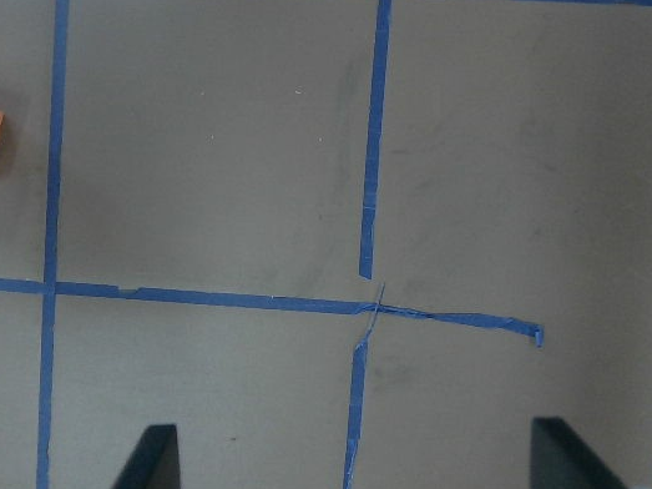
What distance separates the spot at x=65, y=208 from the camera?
about 44.0 cm

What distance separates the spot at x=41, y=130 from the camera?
about 43.5 cm

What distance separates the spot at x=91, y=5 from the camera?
about 42.5 cm

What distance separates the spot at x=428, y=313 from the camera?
about 44.1 cm

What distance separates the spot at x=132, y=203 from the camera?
about 43.9 cm

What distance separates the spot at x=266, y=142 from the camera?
about 43.2 cm

